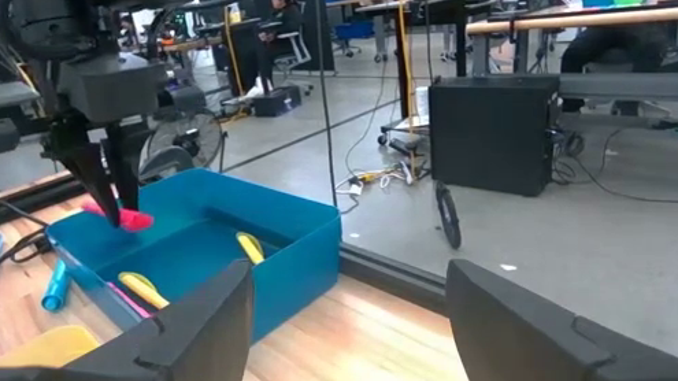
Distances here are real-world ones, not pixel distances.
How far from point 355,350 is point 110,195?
0.742 feet

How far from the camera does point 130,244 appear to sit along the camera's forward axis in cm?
50.0

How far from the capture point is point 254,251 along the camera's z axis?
1.493 feet

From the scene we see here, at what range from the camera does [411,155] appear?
2914 millimetres

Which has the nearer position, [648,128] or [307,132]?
[648,128]

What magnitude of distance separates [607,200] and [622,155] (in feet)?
2.062

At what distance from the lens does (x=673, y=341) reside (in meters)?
1.432

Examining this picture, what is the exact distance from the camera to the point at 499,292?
0.087 m

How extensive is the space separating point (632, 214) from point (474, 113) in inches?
34.04

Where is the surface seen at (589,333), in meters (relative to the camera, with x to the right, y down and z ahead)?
(0.039, 0.022, 0.071)

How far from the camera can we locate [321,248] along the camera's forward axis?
36.8 cm

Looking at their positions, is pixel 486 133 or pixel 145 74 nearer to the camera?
pixel 145 74

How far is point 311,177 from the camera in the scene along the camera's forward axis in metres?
3.070

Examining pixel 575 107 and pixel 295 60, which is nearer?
pixel 575 107

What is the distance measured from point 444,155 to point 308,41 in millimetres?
3197

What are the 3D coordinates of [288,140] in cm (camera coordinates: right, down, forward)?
(-45.2, -43.7, 391.4)

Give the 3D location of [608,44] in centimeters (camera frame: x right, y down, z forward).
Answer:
(131.8, -71.3, 227.3)

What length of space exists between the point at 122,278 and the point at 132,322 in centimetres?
12.3

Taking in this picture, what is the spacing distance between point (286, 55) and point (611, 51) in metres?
3.646

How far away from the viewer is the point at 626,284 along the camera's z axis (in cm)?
170.1

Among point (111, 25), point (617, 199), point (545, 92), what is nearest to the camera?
point (111, 25)

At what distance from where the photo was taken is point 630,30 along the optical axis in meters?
2.194

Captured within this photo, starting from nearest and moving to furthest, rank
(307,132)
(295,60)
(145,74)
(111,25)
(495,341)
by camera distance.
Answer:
(495,341)
(145,74)
(111,25)
(307,132)
(295,60)
